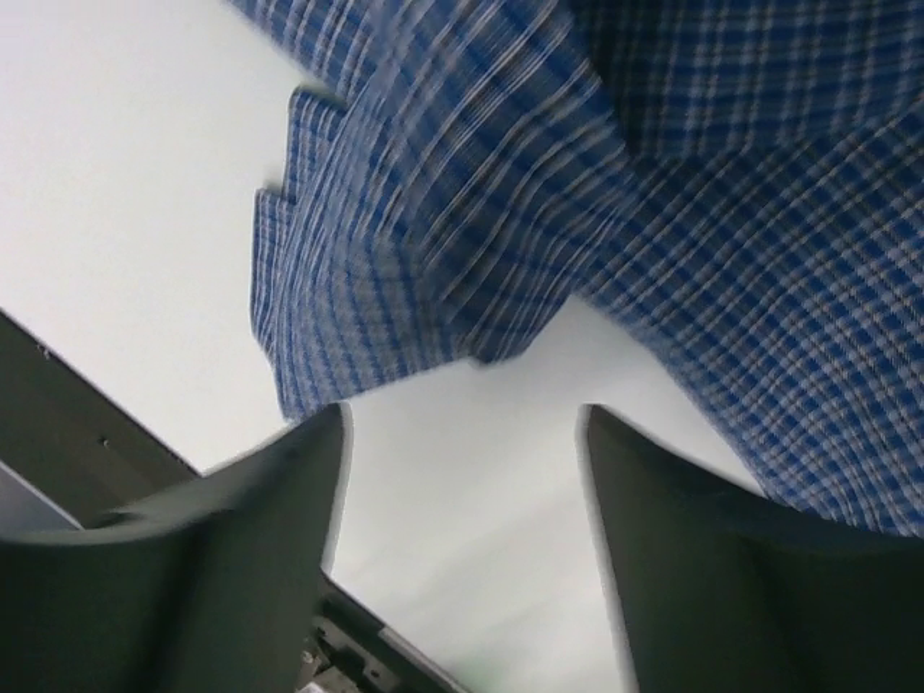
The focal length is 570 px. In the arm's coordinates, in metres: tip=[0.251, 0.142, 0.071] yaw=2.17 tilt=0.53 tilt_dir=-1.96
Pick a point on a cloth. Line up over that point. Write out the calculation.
Cloth: at (700, 166)
Where the gripper would land: (516, 329)
Gap right in the picture ≈ 0.051 m
Gap up in the picture ≈ 0.060 m
Picture right, in the arm's axes = (cos(yaw), sin(yaw)) = (cos(2.17), sin(2.17)) = (-0.564, 0.826)
Picture up, in the arm's axes = (-sin(yaw), cos(yaw)) = (-0.826, -0.564)
Move = gap right × picture right + gap up × picture up = 0.051 × (-0.564, 0.826) + 0.060 × (-0.826, -0.564) = (-0.078, 0.008) m
Target = tip + move = (0.251, 0.142) + (-0.078, 0.008) = (0.173, 0.150) m
Length of the move = √((-0.078)² + 0.008²) = 0.078 m
Lined up before moving (within 0.02 m)? 0.078 ≥ 0.02, so no
